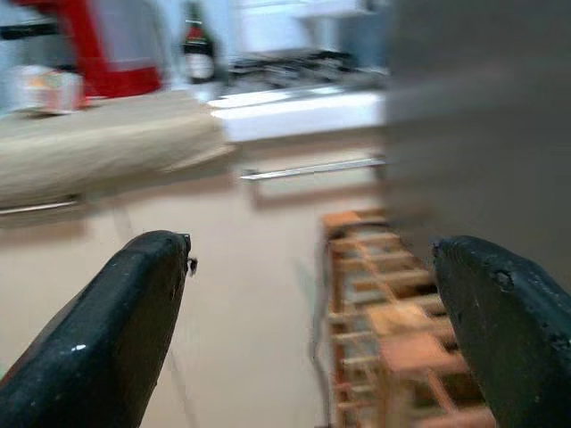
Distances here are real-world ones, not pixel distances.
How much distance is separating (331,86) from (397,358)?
1.177 feet

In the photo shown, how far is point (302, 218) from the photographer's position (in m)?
0.54

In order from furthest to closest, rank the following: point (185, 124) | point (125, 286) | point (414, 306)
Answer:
point (185, 124) > point (414, 306) > point (125, 286)

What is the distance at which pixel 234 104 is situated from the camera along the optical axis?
468mm

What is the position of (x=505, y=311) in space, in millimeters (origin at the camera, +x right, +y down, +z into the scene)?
(43, 20, 70)

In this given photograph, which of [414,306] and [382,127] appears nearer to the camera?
[414,306]

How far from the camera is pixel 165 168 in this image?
1.520 feet

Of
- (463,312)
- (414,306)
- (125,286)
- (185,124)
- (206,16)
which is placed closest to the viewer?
(125,286)

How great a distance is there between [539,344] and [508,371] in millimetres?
12

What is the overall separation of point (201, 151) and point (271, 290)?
0.839ft

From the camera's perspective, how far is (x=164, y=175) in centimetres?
47.9

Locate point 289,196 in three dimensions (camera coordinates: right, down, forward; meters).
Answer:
(0.007, -0.020, 0.518)

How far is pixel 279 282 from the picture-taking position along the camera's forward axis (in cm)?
58.0

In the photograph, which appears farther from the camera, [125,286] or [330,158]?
[330,158]

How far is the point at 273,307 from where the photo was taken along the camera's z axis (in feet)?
1.97

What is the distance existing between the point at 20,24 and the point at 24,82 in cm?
40.1

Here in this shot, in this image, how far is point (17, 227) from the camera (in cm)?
48.2

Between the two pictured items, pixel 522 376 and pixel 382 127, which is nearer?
pixel 522 376

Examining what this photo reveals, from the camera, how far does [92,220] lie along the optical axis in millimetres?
495

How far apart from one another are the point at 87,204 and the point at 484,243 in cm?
50.7

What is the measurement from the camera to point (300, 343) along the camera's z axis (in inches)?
25.36

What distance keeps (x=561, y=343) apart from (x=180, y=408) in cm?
75.7

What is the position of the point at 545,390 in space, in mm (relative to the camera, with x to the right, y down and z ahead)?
(45, 31, 62)
